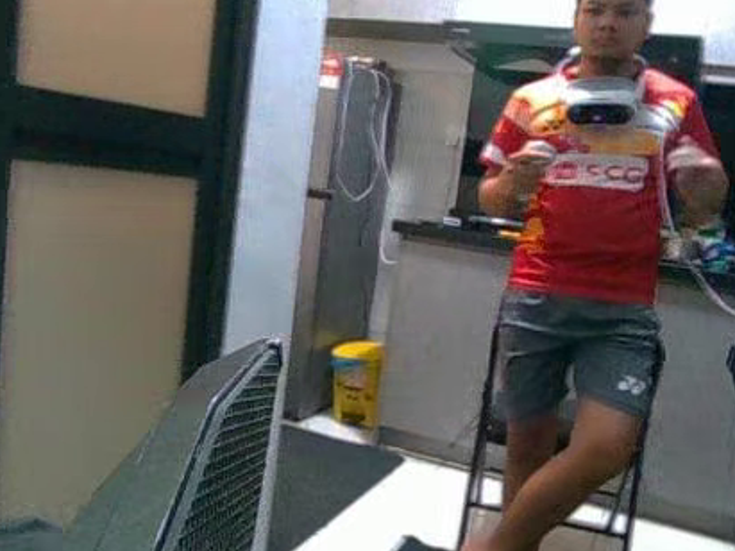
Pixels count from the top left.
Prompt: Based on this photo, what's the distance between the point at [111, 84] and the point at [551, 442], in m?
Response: 0.99 m

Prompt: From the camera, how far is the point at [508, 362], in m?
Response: 1.40 m

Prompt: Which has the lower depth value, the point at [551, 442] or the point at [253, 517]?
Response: the point at [253, 517]

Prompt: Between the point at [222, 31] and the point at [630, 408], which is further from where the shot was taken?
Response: the point at [630, 408]

